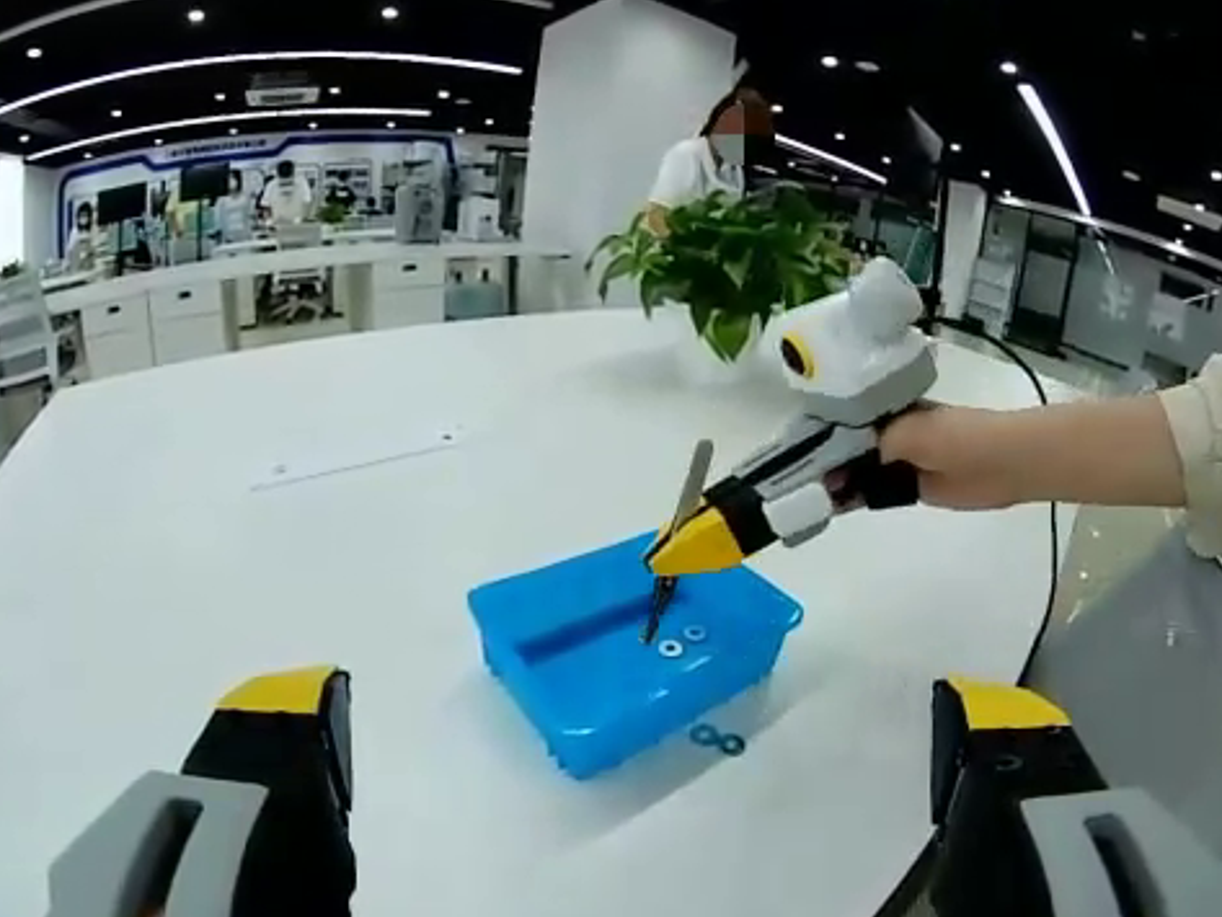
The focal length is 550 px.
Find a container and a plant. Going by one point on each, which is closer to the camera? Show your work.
Container: pixel (603, 696), depth ≈ 29.1 cm
Plant: pixel (740, 262), depth ≈ 70.6 cm
Comparison: 29.1 < 70.6
Closer to the camera: container
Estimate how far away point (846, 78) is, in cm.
361.0
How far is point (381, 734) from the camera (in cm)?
23.8
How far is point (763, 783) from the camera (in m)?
0.240
